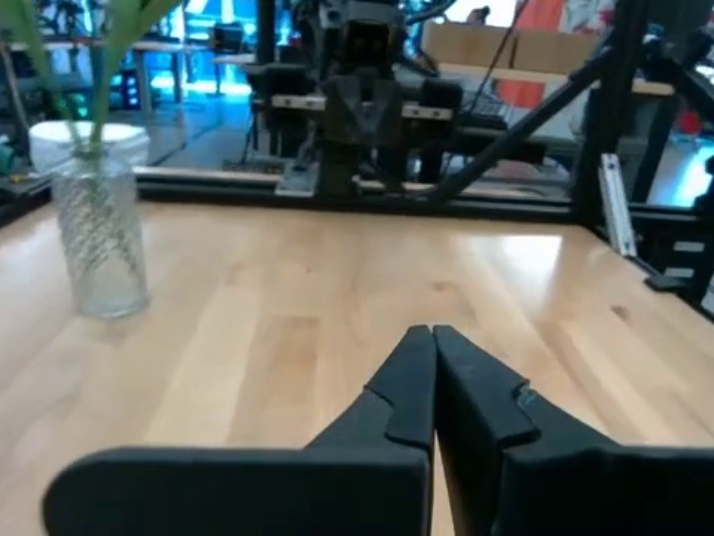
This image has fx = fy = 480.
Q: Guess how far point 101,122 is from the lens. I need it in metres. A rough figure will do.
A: 0.36 m.
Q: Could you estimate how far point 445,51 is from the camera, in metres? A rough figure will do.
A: 1.89 m.
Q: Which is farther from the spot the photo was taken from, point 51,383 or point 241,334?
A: Point 241,334.
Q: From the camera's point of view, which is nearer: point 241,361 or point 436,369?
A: Point 436,369.
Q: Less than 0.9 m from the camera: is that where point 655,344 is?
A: Yes.
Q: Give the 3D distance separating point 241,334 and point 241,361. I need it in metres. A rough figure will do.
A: 0.04 m.
